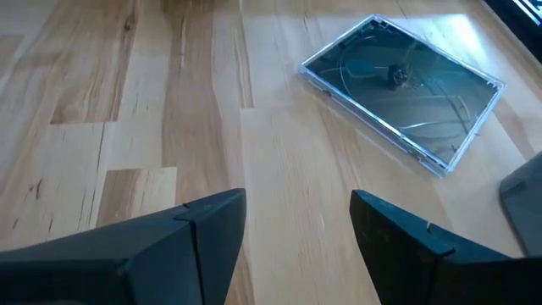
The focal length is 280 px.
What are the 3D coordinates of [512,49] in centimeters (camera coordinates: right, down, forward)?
(25.4, -11.1, 29.2)

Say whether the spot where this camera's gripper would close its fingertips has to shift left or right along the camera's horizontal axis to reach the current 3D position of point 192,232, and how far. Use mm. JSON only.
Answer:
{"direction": "left", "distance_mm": 29}

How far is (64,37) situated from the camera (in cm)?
23.3

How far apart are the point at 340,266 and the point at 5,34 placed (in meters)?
0.318

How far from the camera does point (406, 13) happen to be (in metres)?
0.305

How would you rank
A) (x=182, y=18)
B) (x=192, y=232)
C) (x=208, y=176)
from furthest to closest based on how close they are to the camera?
1. (x=182, y=18)
2. (x=208, y=176)
3. (x=192, y=232)

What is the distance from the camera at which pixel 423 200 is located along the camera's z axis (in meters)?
0.185

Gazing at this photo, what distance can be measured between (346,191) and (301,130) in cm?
5.5

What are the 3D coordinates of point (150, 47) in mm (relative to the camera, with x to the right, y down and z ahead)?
(-108, -92, 236)

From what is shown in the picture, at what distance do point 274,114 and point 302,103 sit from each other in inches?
1.02

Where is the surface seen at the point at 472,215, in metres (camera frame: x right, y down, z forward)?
(0.133, 0.042, 0.182)

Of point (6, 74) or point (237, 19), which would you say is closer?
point (6, 74)

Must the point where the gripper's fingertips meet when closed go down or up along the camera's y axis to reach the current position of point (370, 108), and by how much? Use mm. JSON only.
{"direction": "up", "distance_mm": 55}

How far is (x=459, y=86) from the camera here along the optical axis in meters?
0.248

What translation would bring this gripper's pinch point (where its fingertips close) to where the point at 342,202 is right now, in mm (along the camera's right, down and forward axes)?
(33, 13, 69)

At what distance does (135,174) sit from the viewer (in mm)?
174

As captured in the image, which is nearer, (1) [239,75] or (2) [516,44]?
(1) [239,75]

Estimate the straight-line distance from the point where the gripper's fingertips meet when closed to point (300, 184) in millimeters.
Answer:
73

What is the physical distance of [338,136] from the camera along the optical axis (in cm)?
20.5

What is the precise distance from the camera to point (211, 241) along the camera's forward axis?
68 mm

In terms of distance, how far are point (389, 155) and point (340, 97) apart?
0.202ft

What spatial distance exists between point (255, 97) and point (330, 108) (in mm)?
61

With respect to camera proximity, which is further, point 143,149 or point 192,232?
point 143,149

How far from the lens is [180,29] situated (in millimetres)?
252

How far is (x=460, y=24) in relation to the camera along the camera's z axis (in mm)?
304

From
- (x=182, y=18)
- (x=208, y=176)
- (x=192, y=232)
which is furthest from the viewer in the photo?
(x=182, y=18)

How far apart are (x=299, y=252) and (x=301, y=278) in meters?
0.014
